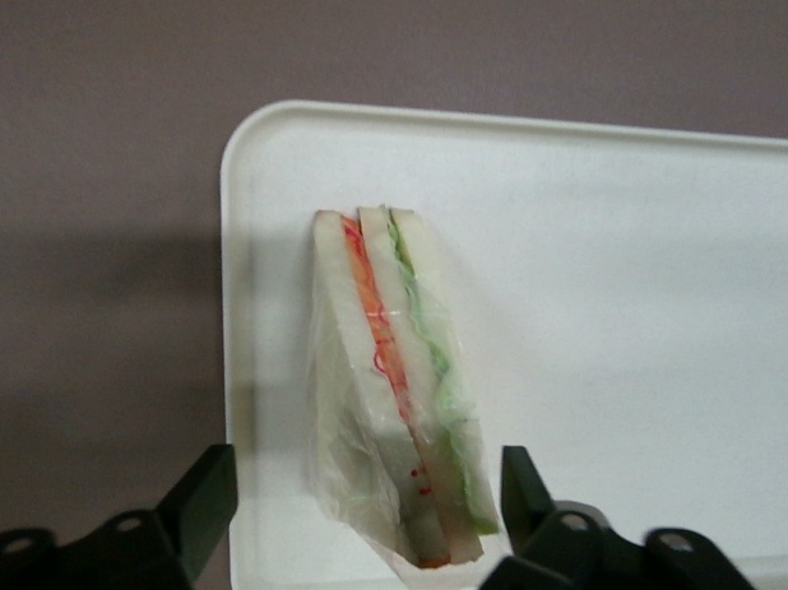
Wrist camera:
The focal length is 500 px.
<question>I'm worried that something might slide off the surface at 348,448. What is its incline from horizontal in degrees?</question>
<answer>70°</answer>
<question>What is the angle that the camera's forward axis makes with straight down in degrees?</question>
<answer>12°</answer>
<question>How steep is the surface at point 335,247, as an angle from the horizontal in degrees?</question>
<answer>60°</answer>
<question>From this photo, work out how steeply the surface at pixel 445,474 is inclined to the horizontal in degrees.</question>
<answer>19°</answer>
